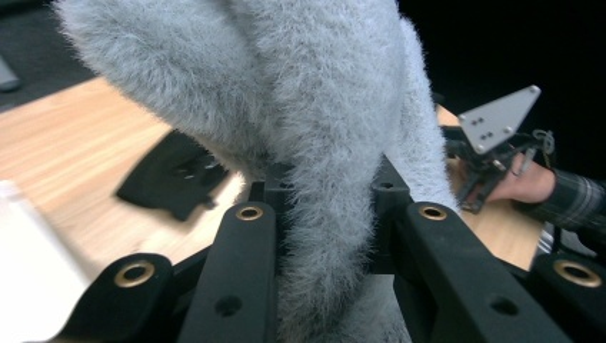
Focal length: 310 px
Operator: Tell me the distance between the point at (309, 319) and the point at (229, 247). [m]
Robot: around 0.036 meters
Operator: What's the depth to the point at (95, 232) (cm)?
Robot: around 31.8 centimeters
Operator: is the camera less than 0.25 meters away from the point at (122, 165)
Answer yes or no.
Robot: no
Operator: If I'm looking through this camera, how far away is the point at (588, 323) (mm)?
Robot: around 49 millimeters
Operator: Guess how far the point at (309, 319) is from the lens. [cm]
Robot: around 8.4 centimeters
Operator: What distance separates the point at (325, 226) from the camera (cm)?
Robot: around 8.4 centimeters
